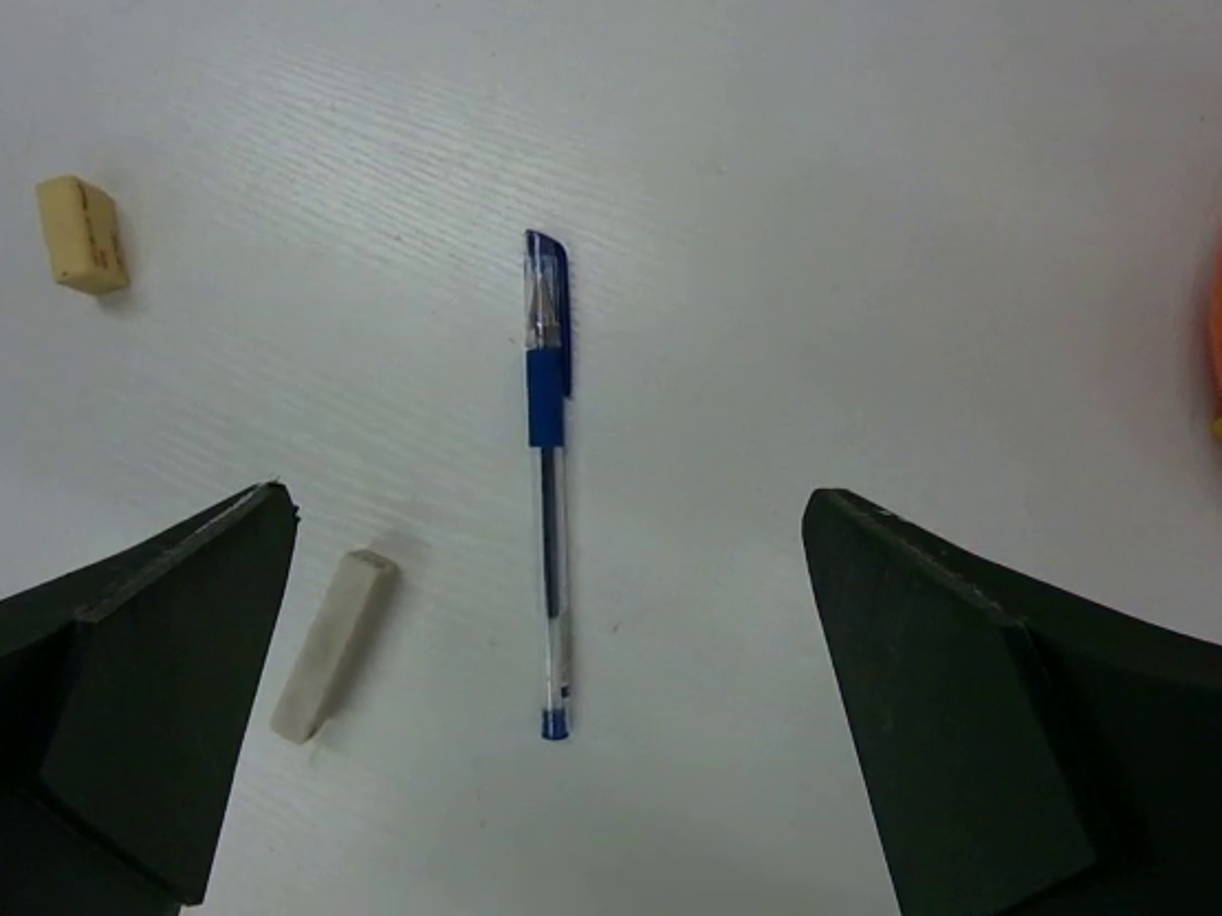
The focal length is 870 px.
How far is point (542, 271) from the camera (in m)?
0.26
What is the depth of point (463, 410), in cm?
26.4
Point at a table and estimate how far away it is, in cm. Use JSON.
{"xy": [903, 124], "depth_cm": 25.9}
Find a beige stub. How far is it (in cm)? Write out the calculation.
Position in the image: (333, 644)
Edges: (293, 742), (378, 554)
Size in pixels = √((378 - 293)² + (742 - 554)²) = 206 px
Real size ≈ 5.7 cm
Distance = focal length × real size / size in pixels = 870 × 5.7 / 206 = 24.1 cm
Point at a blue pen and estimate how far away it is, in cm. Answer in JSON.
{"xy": [547, 454], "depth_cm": 25.6}
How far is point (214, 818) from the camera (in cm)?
11.8
